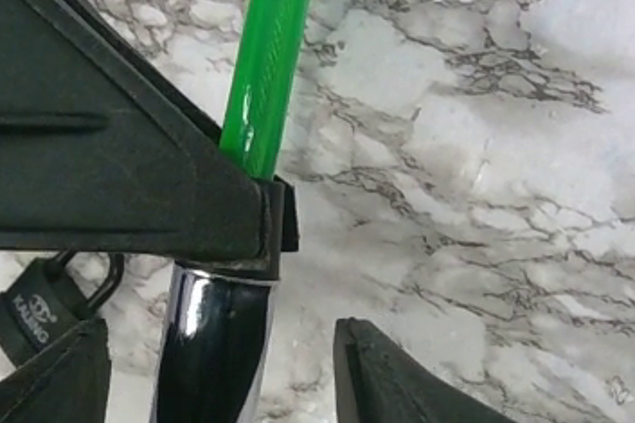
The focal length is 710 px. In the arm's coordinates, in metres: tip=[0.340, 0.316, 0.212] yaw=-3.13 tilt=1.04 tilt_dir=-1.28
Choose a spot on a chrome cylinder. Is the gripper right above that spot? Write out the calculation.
Chrome cylinder: pixel (216, 328)
Going straight down, the gripper lands at: (224, 336)
Offset right in the picture ≈ 0.005 m
Offset up in the picture ≈ 0.002 m
Picture right, in the arm's axes = (cos(yaw), sin(yaw)) = (cos(-3.13), sin(-3.13)) = (-1.000, -0.012)
Picture up, in the arm's axes = (-sin(yaw), cos(yaw)) = (0.012, -1.000)
Move = offset right × picture right + offset up × picture up = 0.005 × (-1.000, -0.012) + 0.002 × (0.012, -1.000) = (-0.005, -0.002) m
Goal = tip + move = (0.340, 0.316) + (-0.005, -0.002) = (0.335, 0.314) m
Distance to move = √((-0.005)² + (-0.002)²) = 0.005 m
Lined up (within 0.02 m)? 0.005 < 0.02, so yes
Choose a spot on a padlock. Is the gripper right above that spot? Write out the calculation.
Padlock: pixel (44, 303)
Going straight down, the gripper lands at: (224, 336)
Offset right in the picture ≈ -0.201 m
Offset up in the picture ≈ 0.015 m
Picture right, in the arm's axes = (cos(yaw), sin(yaw)) = (cos(-3.13), sin(-3.13)) = (-1.000, -0.012)
Picture up, in the arm's axes = (-sin(yaw), cos(yaw)) = (0.012, -1.000)
Move = offset right × picture right + offset up × picture up = -0.201 × (-1.000, -0.012) + 0.015 × (0.012, -1.000) = (0.201, -0.013) m
Goal = tip + move = (0.340, 0.316) + (0.201, -0.013) = (0.541, 0.303) m
Distance to move = √(0.201² + (-0.013)²) = 0.201 m
Lined up (within 0.02 m)? 0.201 ≥ 0.02, so no
